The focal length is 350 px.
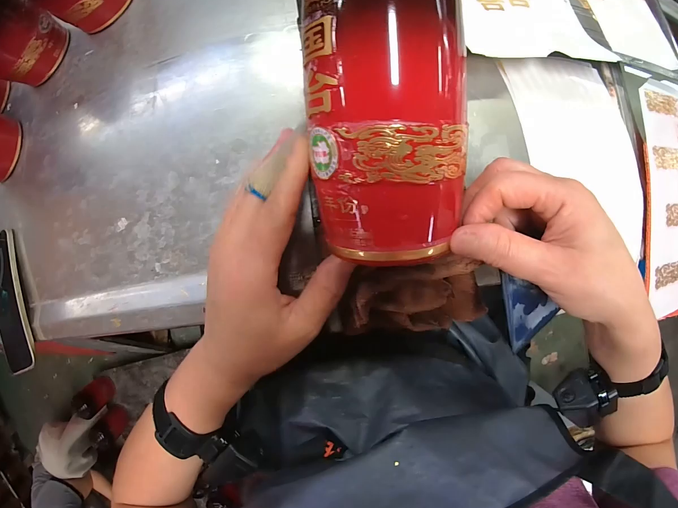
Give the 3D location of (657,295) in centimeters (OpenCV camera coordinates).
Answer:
(34.9, 3.9, 26.3)

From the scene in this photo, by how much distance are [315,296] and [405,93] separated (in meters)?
0.122

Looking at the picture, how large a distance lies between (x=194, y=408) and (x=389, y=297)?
0.529 ft

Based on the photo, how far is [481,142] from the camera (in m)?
0.259

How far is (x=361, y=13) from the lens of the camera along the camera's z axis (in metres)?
0.135

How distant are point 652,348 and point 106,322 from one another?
43.4cm

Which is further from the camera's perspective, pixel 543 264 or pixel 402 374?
pixel 402 374

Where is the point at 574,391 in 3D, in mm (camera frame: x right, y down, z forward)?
(162, 95, 188)

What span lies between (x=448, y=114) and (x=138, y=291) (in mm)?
268

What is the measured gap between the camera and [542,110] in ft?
0.840

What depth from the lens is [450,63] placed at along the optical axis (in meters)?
0.148

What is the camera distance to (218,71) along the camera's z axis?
253 millimetres

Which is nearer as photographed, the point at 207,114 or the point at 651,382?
the point at 651,382

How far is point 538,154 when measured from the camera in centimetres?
25.9

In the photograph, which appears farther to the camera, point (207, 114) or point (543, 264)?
point (207, 114)

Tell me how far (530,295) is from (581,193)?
0.068 meters

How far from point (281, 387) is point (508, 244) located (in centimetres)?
21.4

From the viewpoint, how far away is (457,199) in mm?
174

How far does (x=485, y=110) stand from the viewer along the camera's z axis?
0.258m

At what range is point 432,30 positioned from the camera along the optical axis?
0.142 m

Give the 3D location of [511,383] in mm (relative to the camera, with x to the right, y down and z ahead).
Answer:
(182, 138, 322)
